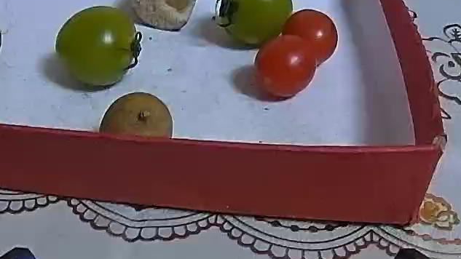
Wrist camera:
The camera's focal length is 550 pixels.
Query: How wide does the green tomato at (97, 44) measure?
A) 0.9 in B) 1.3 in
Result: B)
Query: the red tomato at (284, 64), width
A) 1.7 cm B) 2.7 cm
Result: B)
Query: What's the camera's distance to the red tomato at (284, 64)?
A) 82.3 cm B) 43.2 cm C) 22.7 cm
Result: C)
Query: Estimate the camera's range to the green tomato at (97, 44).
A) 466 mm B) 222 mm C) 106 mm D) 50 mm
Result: B)
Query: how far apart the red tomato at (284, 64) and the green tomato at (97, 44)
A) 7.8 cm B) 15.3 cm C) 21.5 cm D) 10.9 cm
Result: A)
